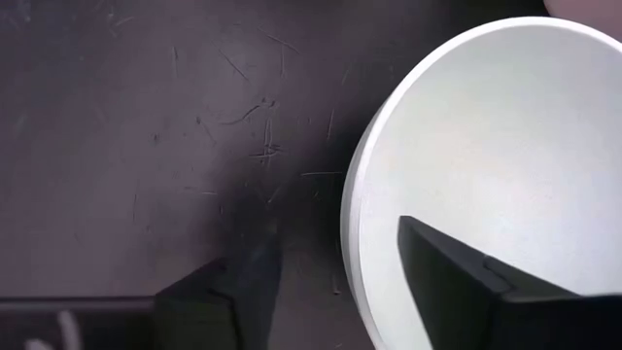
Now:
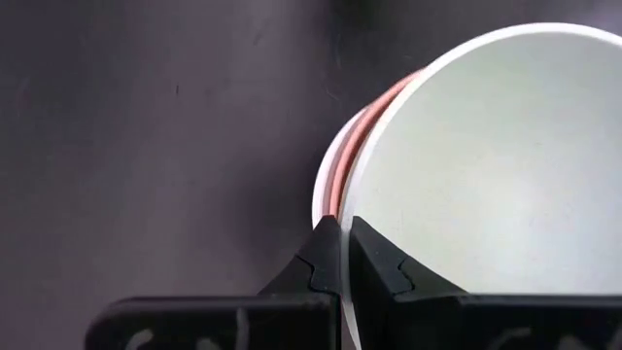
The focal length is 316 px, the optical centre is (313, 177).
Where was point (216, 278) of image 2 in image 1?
out of view
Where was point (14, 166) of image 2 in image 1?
out of view
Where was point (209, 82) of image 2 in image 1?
out of view
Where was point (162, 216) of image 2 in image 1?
out of view
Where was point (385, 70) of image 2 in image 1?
out of view
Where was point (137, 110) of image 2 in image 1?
out of view
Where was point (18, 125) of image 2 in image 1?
out of view
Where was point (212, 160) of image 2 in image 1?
out of view
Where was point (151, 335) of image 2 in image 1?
on the gripper
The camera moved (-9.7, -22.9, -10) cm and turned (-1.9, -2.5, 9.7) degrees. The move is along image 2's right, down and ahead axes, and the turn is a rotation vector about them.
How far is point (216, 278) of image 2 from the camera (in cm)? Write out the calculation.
Same point in image 1: out of view, so can't triangulate
Depth by eye ~ 25.4 cm
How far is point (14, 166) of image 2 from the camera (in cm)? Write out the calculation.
Same point in image 1: out of view, so can't triangulate
Depth by eye ~ 22.9 cm
